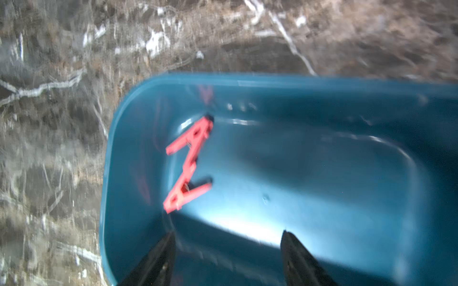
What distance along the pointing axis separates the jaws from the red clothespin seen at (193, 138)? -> About 84 millimeters.
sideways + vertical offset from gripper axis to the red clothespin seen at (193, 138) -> Go 34 millimeters to the left and 23 millimeters up.
